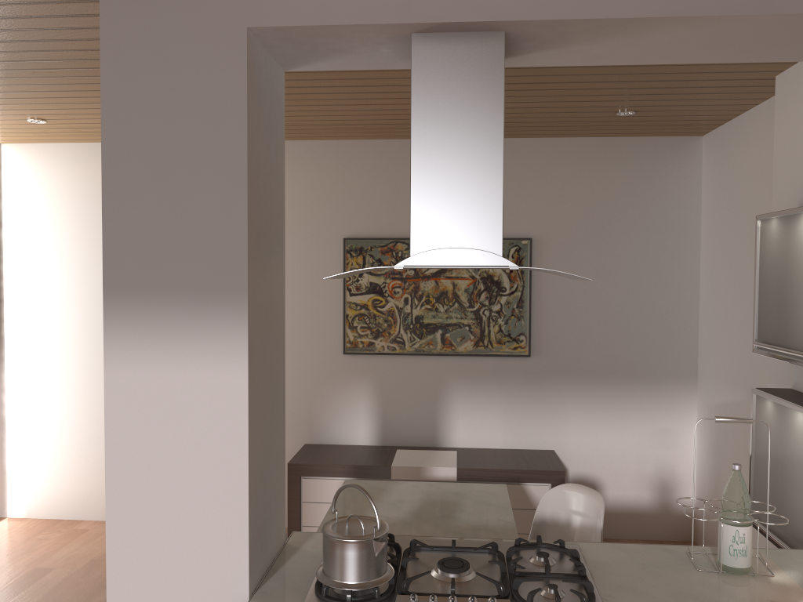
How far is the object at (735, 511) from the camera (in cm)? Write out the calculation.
Edges: (736, 463), (733, 573)
Actual size ≈ 33.0 cm
Size in pixels = √((736 - 733)² + (573 - 463)²) = 110 px
Focal length ≈ 700 px
Distance from the camera = focal length × actual size / size in pixels = 700 × 33.0 / 110 = 210.0 cm
